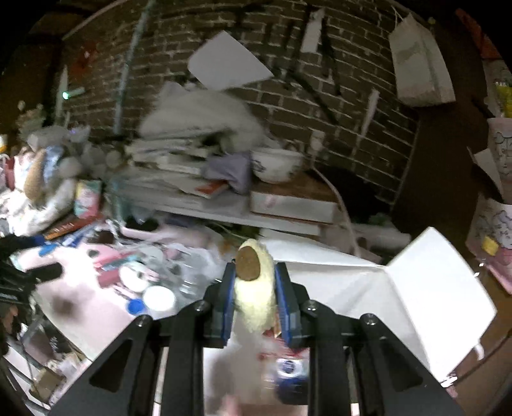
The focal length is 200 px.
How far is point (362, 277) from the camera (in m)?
0.19
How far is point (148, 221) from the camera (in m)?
0.37
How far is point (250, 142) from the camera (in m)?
0.47
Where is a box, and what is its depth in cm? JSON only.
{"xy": [306, 198], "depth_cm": 34.3}
